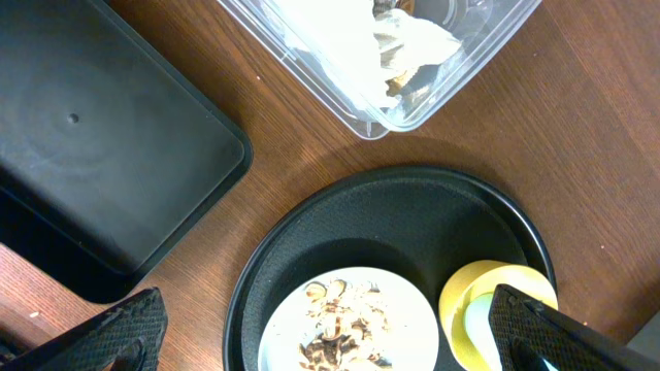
the surface at [110, 337]/the surface at [492, 289] farther from lens: The surface at [492, 289].
the surface at [580, 264] camera range: 40.0 centimetres.
the surface at [103, 199] depth estimate: 29.3 centimetres.
3D distance between the surface at [110, 337] and the surface at [297, 70]: 27.5 centimetres.
camera range to the surface at [297, 70]: 30.8 centimetres.
the surface at [274, 314] camera depth: 31.9 centimetres.
measured depth of the surface at [254, 83]: 30.5 centimetres.
